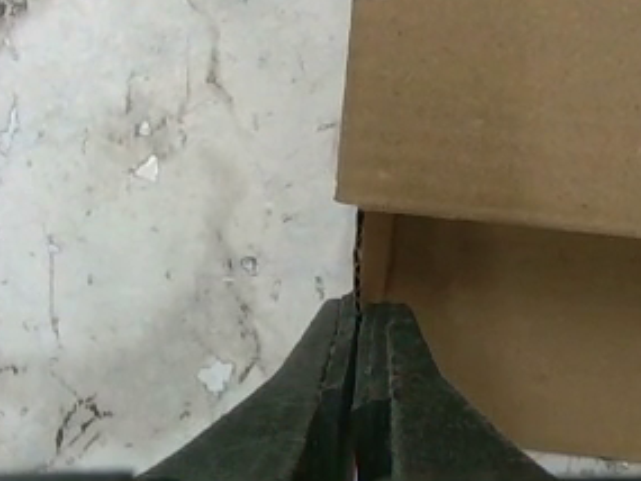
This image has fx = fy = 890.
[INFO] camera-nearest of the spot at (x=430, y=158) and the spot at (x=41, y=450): spot at (x=430, y=158)
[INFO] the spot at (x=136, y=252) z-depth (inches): 7.2
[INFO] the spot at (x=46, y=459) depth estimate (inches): 7.2
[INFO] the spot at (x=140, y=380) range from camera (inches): 7.1
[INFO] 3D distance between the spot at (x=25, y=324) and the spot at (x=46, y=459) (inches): 1.1
